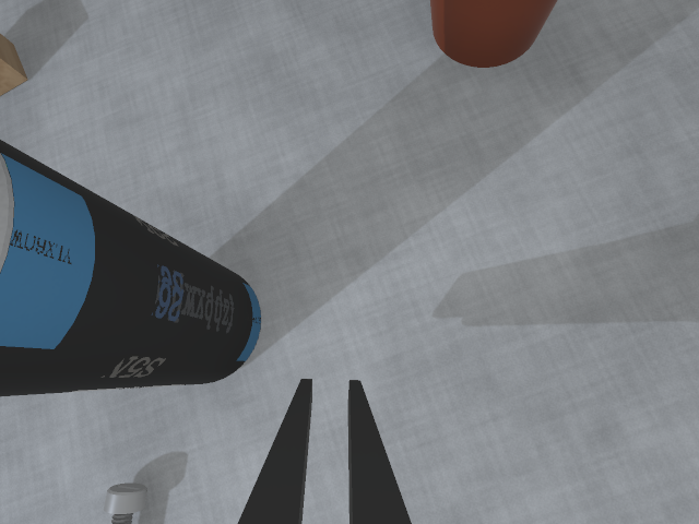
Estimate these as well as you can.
From the camera, how far is the spot at column 272, row 66 (centimeters)?

The depth is 22.9 cm.

For this image, determine the depth of the can at column 107, row 294. Give it in centimeters.

It's 9.3 cm away.

I'd like to know which is nearer the camera: the spot at column 391, row 87 or the spot at column 28, row 51.

The spot at column 391, row 87, it seems.

How big is the depth gap between the spot at column 125, row 110 and the spot at column 670, row 328 (centimeters)?

It's 6.4 cm farther away.

Camera-to-spot at column 164, row 64 range (centimeters)?

I'd estimate 23.9 cm.

how about the spot at column 386, row 92, is it farther than 40 cm from the camera

No

How far off is the can at column 107, row 294 from the spot at column 272, row 66 (centimeters)?

About 17.7 cm, straight-line.

